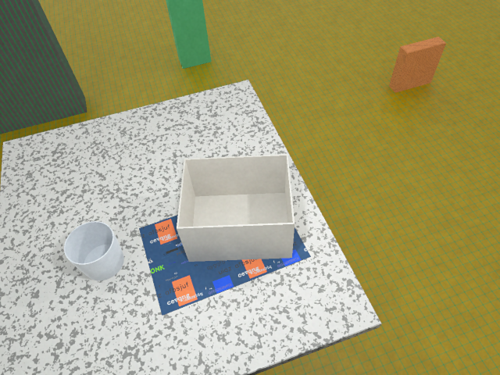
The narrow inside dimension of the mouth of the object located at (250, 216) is 7 in.
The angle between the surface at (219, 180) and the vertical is 0°.
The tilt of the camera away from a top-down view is 37°.
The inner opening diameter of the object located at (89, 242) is 4 in.
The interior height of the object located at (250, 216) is 6 in.
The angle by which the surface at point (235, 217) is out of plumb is 90°.
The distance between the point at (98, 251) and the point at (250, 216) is 15 in.
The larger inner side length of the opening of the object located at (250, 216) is 9 in.
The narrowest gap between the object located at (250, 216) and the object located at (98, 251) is 6 in.
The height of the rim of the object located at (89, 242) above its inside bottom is 4 in.
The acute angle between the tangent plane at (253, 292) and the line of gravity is 90°.
